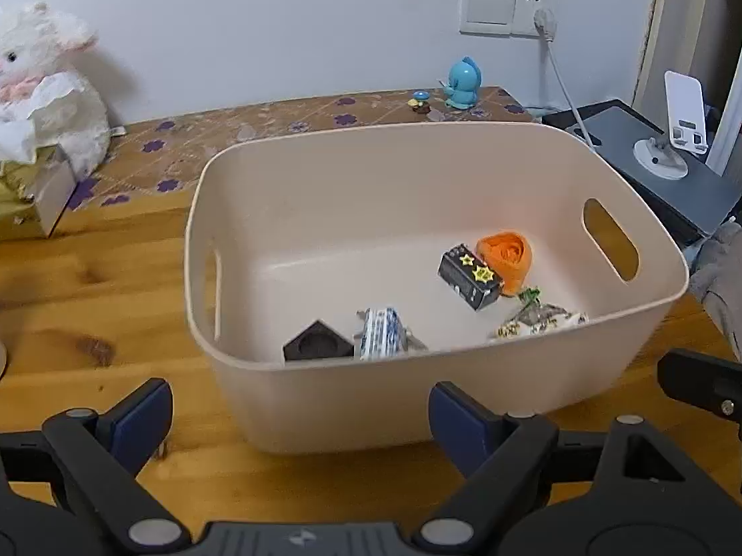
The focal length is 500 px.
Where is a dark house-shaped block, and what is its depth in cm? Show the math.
Position in the image: (317, 344)
Endpoints: (287, 342), (345, 338)
Apparent size = sqrt((345 - 287)^2 + (342 - 338)^2) = 58 px
Actual size: about 3.6 cm
Distance = focal length * actual size / apparent size = 500 * 3.6 / 58 = 31.0 cm
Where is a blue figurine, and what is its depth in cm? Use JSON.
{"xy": [463, 84], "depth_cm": 60.9}
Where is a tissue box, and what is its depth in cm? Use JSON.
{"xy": [2, 201], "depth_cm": 45.5}
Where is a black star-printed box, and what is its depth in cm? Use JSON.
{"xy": [470, 277], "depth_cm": 37.0}
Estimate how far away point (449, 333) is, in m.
0.36
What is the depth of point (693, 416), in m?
0.28
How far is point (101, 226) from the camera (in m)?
0.49
